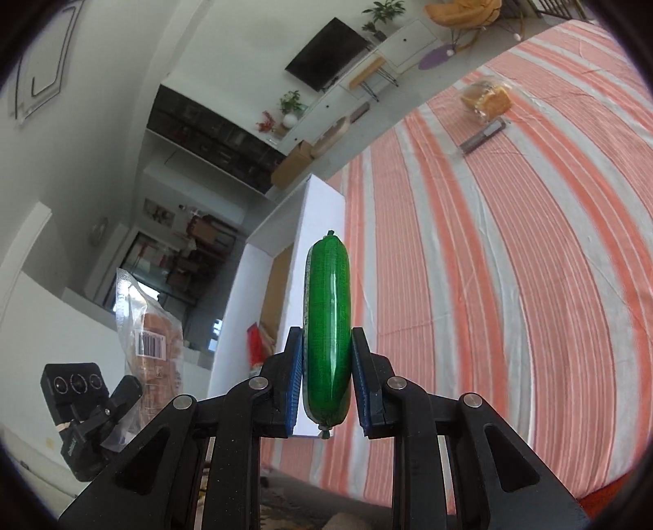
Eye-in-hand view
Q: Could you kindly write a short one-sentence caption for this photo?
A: A black gripper holds a shiny green cucumber-like item in a bright room.
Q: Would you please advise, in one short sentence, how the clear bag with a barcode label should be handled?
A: Please grip it gently so that its contents aren't crushed.
Q: Is it the case that the striped tabletop seen at column 510, row 265 lies farther from the camera than the spot at column 407, row 219?
A: No
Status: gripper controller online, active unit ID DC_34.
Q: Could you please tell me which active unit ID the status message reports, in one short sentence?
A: The active unit ID is DC_34.
Q: What's the distance to the spot at column 466, row 218 from the camera position? Measure in mm.
A: 282 mm
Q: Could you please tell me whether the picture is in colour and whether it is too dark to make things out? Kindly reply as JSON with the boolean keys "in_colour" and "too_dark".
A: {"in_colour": true, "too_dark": false}
Q: Estimate the distance from the camera to the green sausage seen at column 329, row 334. Measure in mm.
A: 100 mm
Q: What's the camera's distance to the spot at column 298, row 296? Measure in mm.
A: 355 mm
